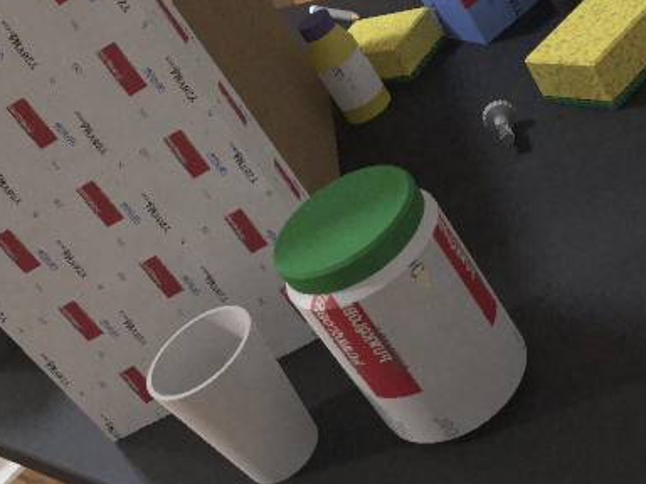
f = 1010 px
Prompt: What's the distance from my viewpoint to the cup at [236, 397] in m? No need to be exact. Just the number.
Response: 0.54

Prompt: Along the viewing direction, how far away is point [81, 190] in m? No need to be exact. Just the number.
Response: 0.60

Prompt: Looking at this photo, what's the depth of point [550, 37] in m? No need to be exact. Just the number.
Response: 0.72

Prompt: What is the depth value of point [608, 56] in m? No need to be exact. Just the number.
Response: 0.67

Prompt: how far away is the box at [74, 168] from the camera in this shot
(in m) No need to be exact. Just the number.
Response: 0.60

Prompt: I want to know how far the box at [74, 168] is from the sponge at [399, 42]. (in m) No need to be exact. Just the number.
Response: 0.37

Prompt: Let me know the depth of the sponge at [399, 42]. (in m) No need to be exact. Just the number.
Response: 0.87

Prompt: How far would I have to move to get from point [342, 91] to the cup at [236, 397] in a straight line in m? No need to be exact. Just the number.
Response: 0.39

